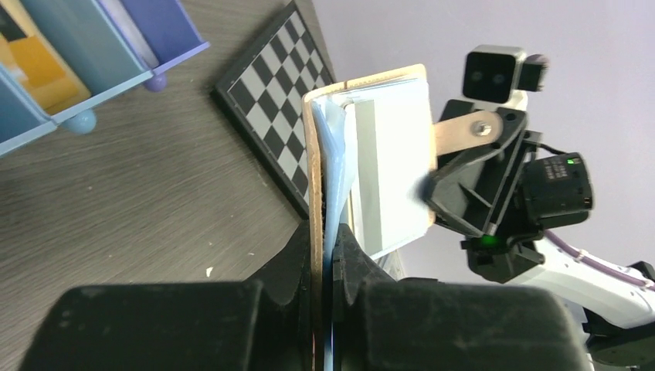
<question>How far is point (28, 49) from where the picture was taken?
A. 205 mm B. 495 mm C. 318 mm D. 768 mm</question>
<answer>A</answer>
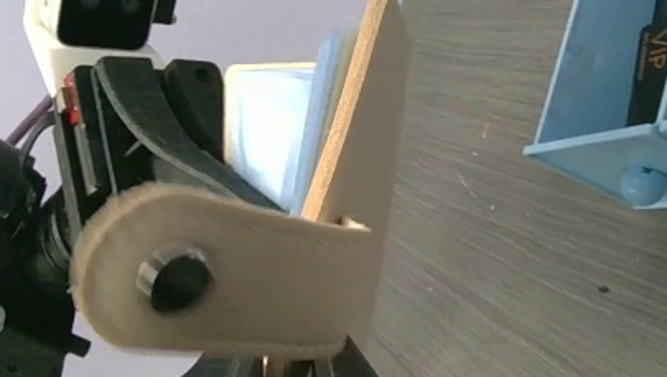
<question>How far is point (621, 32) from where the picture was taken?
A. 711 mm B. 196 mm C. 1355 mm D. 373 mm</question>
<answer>D</answer>
